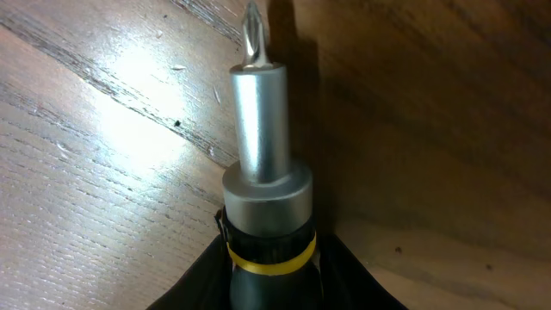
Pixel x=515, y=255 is 0.0 inches above the table.
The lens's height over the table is 2.6 inches.
